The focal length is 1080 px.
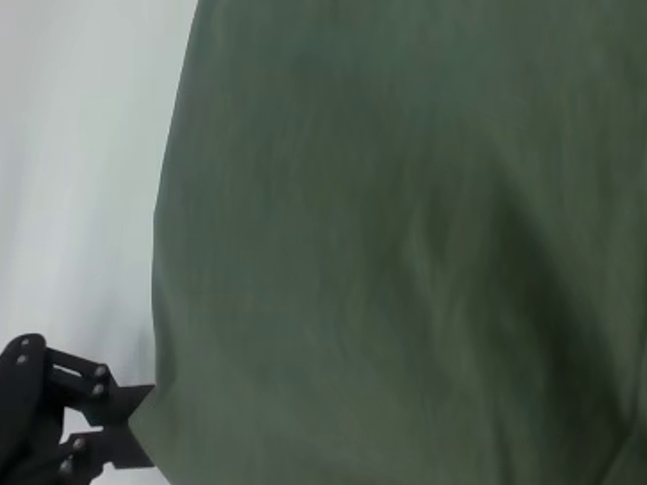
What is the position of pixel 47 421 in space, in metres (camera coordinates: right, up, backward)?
(-0.108, -0.070, -0.426)

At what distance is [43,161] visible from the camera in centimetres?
64.9

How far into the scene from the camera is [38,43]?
0.69m

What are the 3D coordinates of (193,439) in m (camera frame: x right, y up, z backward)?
(-0.044, -0.066, -0.366)

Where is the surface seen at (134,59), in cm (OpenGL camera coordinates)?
(-9.9, 9.6, -55.9)

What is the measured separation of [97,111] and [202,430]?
278 millimetres

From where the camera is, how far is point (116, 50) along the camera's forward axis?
580mm

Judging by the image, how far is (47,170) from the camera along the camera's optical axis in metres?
0.64

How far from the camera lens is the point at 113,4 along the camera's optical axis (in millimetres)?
596

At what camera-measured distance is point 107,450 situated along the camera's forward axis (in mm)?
426

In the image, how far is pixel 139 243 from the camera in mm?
516

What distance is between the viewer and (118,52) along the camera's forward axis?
0.58 m

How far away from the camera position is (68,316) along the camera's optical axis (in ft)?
1.89
